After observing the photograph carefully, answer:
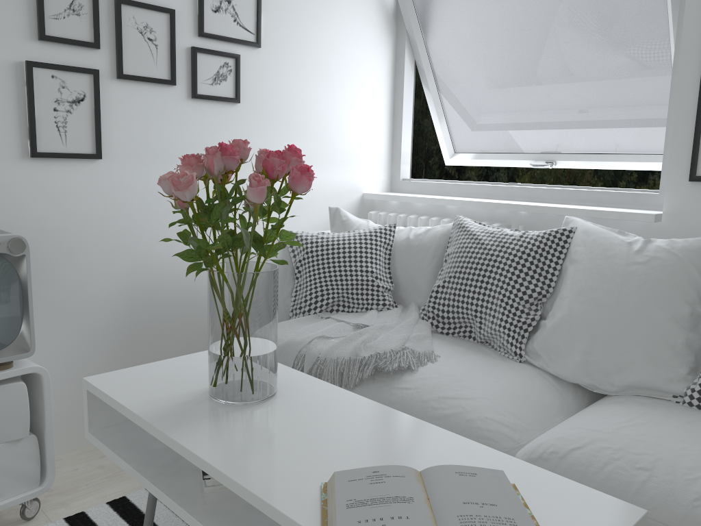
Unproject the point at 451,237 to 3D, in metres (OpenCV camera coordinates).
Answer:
(0.40, -0.10, 2.40)

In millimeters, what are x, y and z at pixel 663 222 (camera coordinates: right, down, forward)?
(1121, -146, 2177)

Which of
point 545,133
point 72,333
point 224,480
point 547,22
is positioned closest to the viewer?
point 224,480

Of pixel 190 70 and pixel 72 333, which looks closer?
pixel 72 333

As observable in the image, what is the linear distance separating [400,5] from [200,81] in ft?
3.93

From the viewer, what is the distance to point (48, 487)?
5.90 feet

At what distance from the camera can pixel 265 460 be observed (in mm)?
1133

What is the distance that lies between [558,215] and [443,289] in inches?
24.4

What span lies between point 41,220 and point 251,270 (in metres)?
0.99

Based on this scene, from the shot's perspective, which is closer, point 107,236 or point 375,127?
point 107,236

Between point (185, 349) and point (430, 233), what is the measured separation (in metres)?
1.12

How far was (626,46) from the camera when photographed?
2472mm

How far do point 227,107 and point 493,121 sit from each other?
1.39 m

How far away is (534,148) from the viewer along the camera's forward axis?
3054 millimetres

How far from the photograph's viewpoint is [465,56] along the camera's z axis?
300cm

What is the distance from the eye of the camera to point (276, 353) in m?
1.43

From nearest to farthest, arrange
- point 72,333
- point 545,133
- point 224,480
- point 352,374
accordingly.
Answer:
1. point 224,480
2. point 352,374
3. point 72,333
4. point 545,133

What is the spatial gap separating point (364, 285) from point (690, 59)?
4.52 feet

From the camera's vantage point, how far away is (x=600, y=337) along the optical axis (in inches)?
69.6

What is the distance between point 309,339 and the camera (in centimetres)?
203

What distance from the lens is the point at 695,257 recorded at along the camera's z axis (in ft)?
5.72

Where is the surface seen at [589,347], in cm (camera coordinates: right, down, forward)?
(70, 25, 178)

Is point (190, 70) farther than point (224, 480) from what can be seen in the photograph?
Yes
